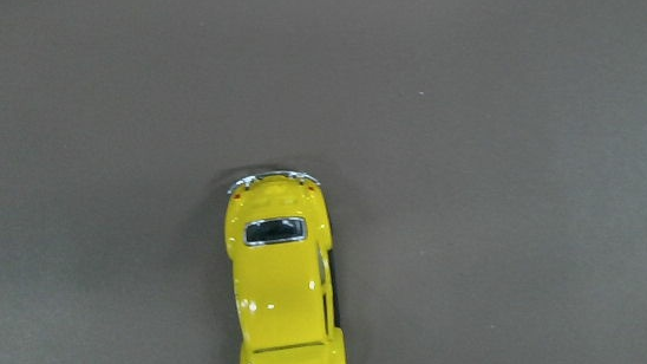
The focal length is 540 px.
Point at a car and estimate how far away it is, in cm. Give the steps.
Pixel: (279, 241)
Endpoints: (236, 296), (333, 285)
Size in pixels = √((333 − 236)² + (296 − 285)²) = 98 px
Physical size ≈ 4.1 cm
Distance from the camera = focal length × physical size ÷ size in pixels = 540 × 4.1 ÷ 98 = 22.6 cm
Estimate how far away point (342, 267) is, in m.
0.267
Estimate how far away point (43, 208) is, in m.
0.253
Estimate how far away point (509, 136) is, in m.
0.269
